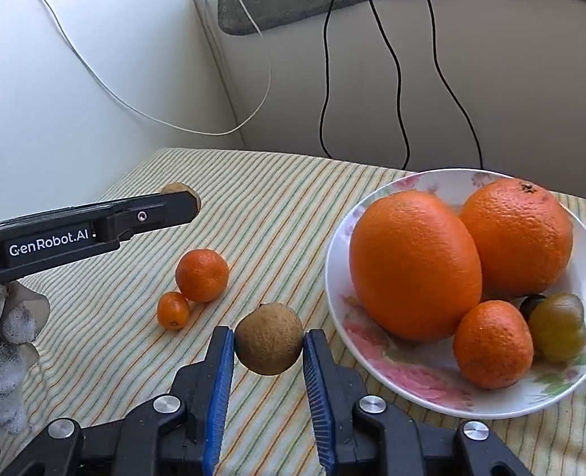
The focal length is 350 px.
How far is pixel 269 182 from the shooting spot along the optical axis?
326mm

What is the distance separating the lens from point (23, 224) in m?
0.09

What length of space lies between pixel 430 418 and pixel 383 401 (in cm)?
9.4

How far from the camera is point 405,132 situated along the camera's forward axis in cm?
43.0

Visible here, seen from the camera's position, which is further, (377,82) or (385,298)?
(377,82)

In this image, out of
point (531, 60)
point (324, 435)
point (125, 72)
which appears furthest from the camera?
point (125, 72)

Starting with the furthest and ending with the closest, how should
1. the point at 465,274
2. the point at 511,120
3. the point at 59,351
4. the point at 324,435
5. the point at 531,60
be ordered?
the point at 511,120, the point at 531,60, the point at 59,351, the point at 465,274, the point at 324,435

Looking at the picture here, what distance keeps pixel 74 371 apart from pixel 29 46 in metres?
0.36

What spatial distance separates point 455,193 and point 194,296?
0.639 ft

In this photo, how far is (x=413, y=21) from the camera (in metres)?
0.32

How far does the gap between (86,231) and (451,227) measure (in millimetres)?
148

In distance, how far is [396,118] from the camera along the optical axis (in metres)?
0.42

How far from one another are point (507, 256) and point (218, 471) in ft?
0.59

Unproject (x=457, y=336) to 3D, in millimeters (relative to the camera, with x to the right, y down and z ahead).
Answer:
(71, 41, 132)

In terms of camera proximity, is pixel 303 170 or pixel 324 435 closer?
pixel 324 435

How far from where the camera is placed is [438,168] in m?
0.45

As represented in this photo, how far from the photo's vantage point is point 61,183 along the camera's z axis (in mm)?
361

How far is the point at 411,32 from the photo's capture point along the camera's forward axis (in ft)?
1.10

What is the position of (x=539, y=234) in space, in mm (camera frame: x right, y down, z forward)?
(123, -3, 141)

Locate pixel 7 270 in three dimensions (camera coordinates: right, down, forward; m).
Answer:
(-0.097, 0.010, 0.089)

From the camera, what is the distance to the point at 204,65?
513 millimetres

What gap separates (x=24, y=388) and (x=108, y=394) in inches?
3.67

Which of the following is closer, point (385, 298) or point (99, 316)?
point (385, 298)
